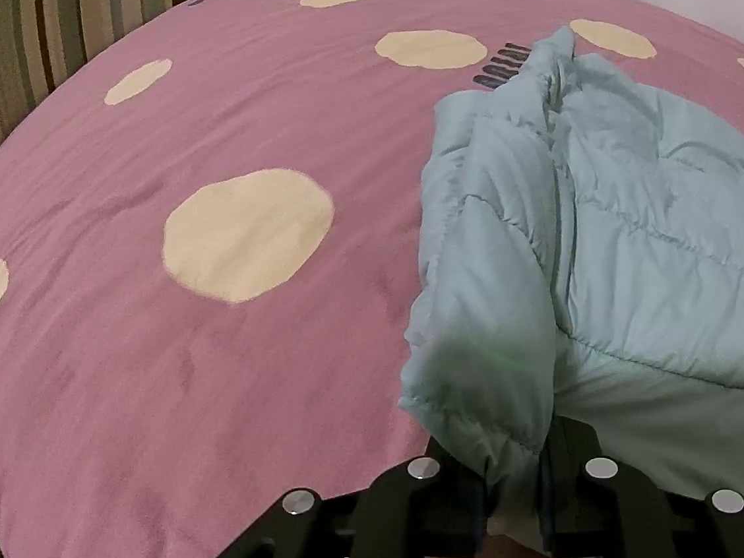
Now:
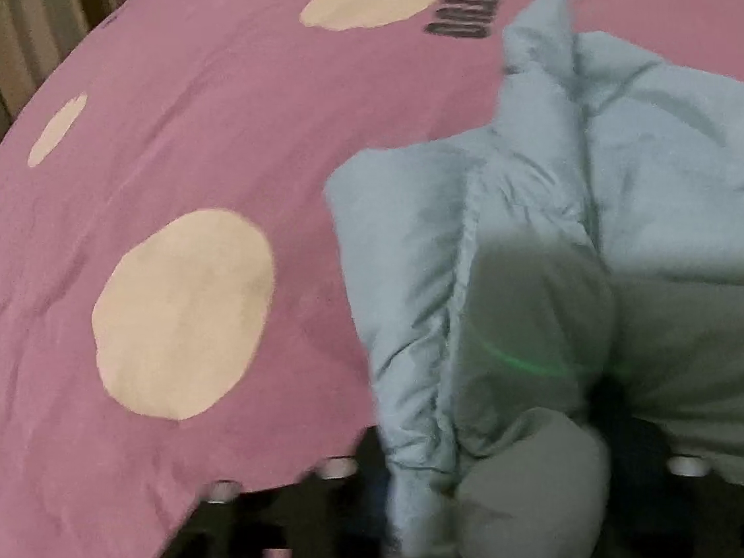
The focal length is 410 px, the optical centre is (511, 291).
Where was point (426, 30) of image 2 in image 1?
[474, 79]
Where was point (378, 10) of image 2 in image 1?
[437, 56]
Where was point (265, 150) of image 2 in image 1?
[336, 138]
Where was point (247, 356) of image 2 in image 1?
[298, 266]
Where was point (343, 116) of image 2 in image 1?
[401, 128]
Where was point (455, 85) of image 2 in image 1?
hidden
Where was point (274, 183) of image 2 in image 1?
[340, 162]
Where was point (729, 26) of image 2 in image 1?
[725, 110]
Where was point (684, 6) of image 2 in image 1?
[688, 90]
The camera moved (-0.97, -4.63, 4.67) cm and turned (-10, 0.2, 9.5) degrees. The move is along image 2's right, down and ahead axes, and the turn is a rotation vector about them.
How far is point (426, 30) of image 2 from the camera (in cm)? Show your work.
Match in image 1: (474, 79)
Lens distortion: too large to triangulate
Depth ≈ 21.6 cm
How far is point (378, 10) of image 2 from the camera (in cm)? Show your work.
Match in image 1: (437, 56)
Lens distortion: too large to triangulate
Depth ≈ 22.8 cm
